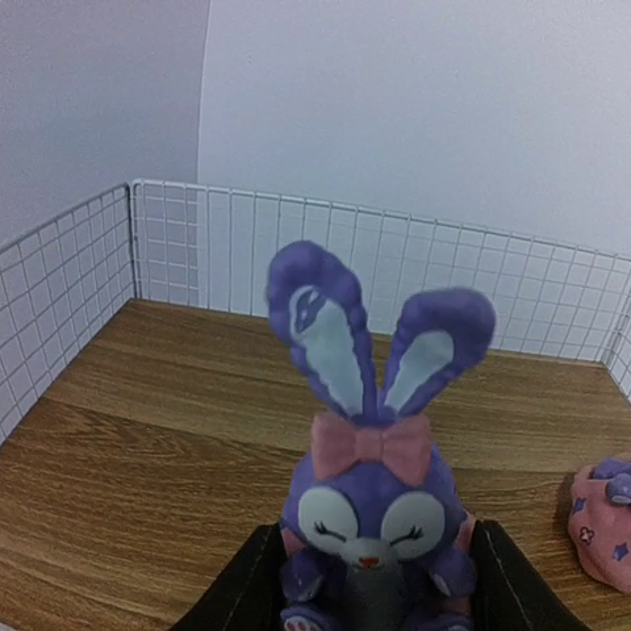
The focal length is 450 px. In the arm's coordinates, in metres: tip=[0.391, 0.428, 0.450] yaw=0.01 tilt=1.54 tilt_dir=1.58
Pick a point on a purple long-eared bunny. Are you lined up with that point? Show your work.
Purple long-eared bunny: at (372, 518)
Going straight down, the gripper lands at: (376, 546)
Error right in the image ≈ -0.003 m
Error up in the image ≈ -0.007 m, after correcting for the viewing angle (in raw pixels, the point is above the landing spot)
Image right, in the arm's axes = (cos(yaw), sin(yaw)) = (cos(0.01), sin(0.01)) = (1.000, 0.010)
Image up, in the arm's axes = (-sin(yaw), cos(yaw)) = (-0.010, 1.000)
Move = error right × image right + error up × image up = -0.003 × (1.000, 0.010) + (-0.007) × (-0.010, 1.000) = (-0.003, -0.007) m
Target = tip + move = (0.391, 0.428) + (-0.003, -0.007) = (0.388, 0.421) m
Distance to move = √((-0.003)² + (-0.007)²) = 0.008 m
Lined up (within 0.02 m)? 0.008 < 0.02, so yes
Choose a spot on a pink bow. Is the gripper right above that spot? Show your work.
Pink bow: at (341, 446)
Going straight down, the gripper lands at: (376, 546)
Error right in the image ≈ -0.011 m
Error up in the image ≈ 0.001 m
Image right, in the arm's axes = (cos(yaw), sin(yaw)) = (cos(0.01), sin(0.01)) = (1.000, 0.010)
Image up, in the arm's axes = (-sin(yaw), cos(yaw)) = (-0.010, 1.000)
Move = error right × image right + error up × image up = -0.011 × (1.000, 0.010) + 0.001 × (-0.010, 1.000) = (-0.011, 0.001) m
Target = tip + move = (0.391, 0.428) + (-0.011, 0.001) = (0.380, 0.429) m
Distance to move = √((-0.011)² + 0.001²) = 0.011 m
Lined up (within 0.02 m)? 0.011 < 0.02, so yes
